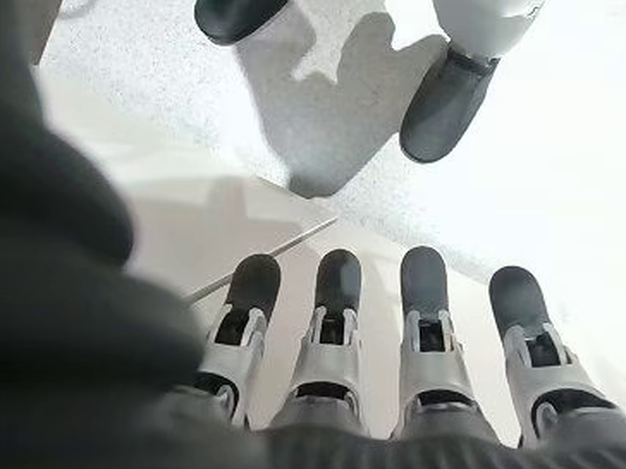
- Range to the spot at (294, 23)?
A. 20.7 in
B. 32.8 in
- A. 20.7 in
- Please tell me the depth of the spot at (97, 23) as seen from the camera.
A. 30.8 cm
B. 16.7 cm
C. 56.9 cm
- C. 56.9 cm
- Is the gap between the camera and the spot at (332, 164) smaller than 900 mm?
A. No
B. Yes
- B. Yes
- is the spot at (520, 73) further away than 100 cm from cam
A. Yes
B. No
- B. No
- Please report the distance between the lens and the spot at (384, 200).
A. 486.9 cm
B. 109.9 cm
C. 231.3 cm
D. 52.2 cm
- D. 52.2 cm
